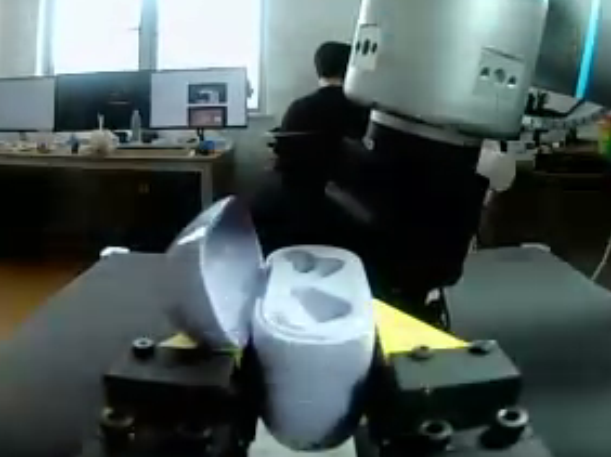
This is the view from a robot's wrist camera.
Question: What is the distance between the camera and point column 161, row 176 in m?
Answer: 2.26 m

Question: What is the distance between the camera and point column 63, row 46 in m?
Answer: 2.69 m

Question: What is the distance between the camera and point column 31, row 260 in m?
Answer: 2.58 m

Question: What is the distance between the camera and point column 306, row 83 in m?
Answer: 2.72 m

